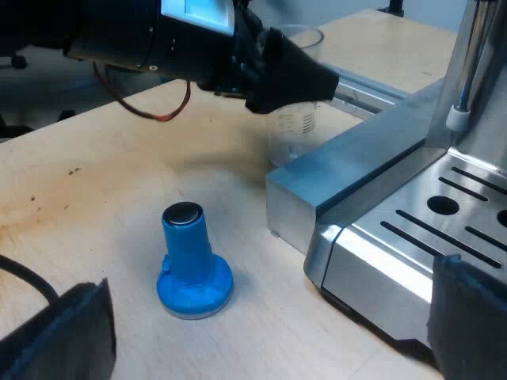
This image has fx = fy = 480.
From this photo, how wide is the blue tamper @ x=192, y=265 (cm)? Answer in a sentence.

The true width of the blue tamper @ x=192, y=265 is 4.2 cm.

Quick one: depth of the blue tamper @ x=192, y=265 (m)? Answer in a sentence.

Along the camera's viewing axis, the blue tamper @ x=192, y=265 is 0.299 m out.

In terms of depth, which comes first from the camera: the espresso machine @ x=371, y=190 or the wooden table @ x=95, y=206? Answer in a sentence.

Of the wooden table @ x=95, y=206 and the espresso machine @ x=371, y=190, the one nearer the lens is the espresso machine.

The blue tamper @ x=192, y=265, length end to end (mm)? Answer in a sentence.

In the real world, the longest dimension of the blue tamper @ x=192, y=265 is about 75 mm.

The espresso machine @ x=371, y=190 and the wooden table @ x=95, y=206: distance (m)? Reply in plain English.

Straight-line distance, the espresso machine @ x=371, y=190 to the wooden table @ x=95, y=206: 0.228 m.

